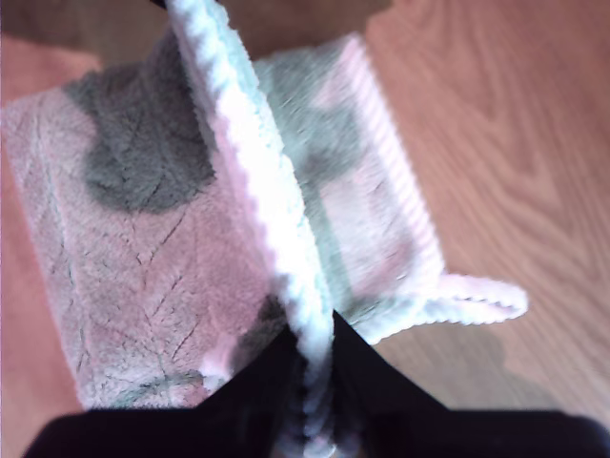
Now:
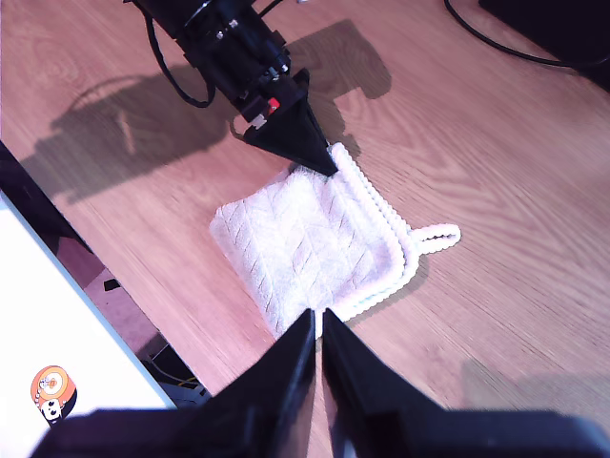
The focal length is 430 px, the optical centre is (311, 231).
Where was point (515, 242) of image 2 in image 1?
[593, 348]
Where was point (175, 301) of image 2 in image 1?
out of view
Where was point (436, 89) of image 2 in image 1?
[559, 33]
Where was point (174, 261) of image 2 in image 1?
out of view
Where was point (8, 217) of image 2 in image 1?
out of view
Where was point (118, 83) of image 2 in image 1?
out of view
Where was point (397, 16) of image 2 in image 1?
out of view
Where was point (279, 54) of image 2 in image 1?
out of view
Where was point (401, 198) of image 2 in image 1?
[443, 204]
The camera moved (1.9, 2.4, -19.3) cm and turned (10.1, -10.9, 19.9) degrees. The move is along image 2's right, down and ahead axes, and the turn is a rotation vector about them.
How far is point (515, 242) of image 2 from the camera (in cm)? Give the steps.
Match in image 1: (593, 348)
Lens distortion: small
With the camera's turn undone = (593, 348) rotated by (-10.1, 10.9, -19.9) degrees = (792, 315)
Parallax in x = 792 − 515 = 277 px
Pixels from centre = 792 − 311 = 481 px
Depth = (focal length × move right − pixels from centre × move ahead) ÷ parallax = (430 × 1.9 − 481 × (-19.3)) ÷ 277 = (817 − (-9283.3)) ÷ 277 = 10100.3 ÷ 277 = 36.5 cm
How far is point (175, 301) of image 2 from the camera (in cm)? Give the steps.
Match in image 1: out of view, so can't triangulate
Depth ≈ 38.4 cm
